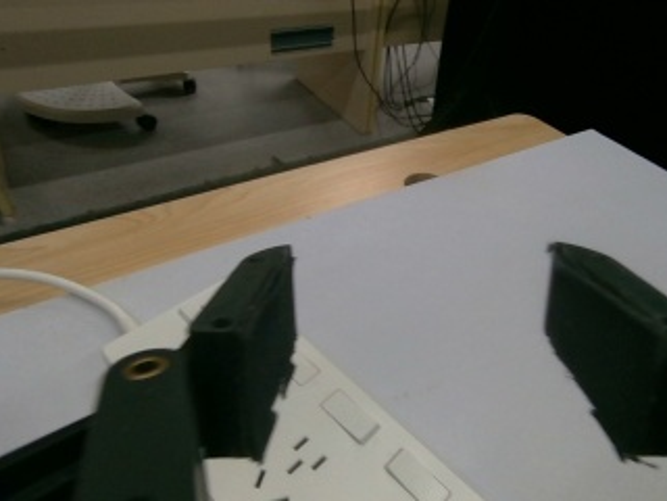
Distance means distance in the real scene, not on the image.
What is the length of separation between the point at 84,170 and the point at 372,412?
1.521 metres

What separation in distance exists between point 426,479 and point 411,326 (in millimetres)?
111

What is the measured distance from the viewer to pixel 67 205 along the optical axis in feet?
4.418

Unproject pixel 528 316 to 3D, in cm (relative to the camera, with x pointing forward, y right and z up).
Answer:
(31.3, 14.0, -4.7)

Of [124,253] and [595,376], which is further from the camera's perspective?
[124,253]

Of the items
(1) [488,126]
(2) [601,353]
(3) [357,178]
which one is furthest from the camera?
(1) [488,126]

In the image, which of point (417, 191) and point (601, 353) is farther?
point (417, 191)

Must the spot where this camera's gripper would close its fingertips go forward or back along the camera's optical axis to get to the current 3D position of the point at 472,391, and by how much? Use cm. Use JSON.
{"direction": "forward", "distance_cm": 15.6}

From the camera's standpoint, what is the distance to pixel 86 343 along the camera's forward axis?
0.284 meters

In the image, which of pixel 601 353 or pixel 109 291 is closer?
pixel 601 353

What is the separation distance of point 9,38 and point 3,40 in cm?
1.3

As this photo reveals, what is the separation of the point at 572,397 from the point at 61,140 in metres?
1.760

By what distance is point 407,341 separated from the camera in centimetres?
29.4

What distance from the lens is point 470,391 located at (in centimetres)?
26.8

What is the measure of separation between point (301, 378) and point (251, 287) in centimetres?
16.9

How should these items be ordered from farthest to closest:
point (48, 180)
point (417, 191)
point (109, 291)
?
1. point (48, 180)
2. point (417, 191)
3. point (109, 291)

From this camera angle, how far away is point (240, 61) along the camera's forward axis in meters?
1.369

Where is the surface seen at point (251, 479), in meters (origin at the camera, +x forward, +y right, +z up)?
(0.205, -0.036, -0.102)

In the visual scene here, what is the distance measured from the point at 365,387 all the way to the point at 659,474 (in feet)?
0.557

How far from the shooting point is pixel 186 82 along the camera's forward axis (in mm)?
1919

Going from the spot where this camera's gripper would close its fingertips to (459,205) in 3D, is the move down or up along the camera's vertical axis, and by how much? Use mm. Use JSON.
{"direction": "up", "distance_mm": 49}

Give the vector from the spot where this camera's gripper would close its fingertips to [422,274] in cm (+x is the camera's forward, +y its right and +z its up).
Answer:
(22.8, 4.8, -1.1)

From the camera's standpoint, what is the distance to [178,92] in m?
1.931

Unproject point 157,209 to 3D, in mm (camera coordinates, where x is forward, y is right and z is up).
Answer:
(412, -153, 36)

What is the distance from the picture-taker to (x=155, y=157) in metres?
1.559

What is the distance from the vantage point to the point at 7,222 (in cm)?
128.6

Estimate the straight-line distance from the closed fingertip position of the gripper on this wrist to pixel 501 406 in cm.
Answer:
19.0
